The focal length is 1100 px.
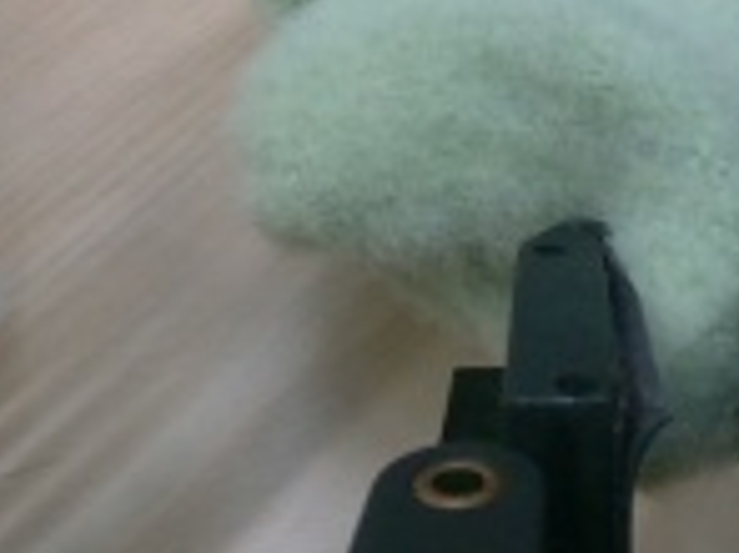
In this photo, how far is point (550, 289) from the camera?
3.23 inches

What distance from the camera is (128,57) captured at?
0.559 ft

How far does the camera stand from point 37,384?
147mm

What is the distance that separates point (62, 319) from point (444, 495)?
94 mm

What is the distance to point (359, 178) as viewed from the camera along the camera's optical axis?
93 millimetres

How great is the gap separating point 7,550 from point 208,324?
3.4 centimetres

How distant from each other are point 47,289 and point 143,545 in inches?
1.48

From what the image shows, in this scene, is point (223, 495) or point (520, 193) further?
point (223, 495)

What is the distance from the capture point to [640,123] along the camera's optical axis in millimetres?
87

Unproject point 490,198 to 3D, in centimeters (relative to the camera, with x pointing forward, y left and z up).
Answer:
(9.1, -1.0, 0.6)

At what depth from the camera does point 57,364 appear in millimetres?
148

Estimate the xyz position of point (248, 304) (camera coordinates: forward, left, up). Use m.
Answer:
(0.150, 0.015, -0.003)

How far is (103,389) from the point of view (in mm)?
146

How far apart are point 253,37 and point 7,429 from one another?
0.216ft

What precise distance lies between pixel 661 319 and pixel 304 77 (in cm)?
3.7

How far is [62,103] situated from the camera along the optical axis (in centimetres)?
16.7

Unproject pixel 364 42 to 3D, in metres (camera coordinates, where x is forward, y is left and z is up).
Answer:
(0.093, 0.000, 0.020)

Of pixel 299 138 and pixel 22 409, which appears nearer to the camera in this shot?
pixel 299 138

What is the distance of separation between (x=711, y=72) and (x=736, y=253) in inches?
0.62

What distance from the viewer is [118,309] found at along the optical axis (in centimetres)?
15.1
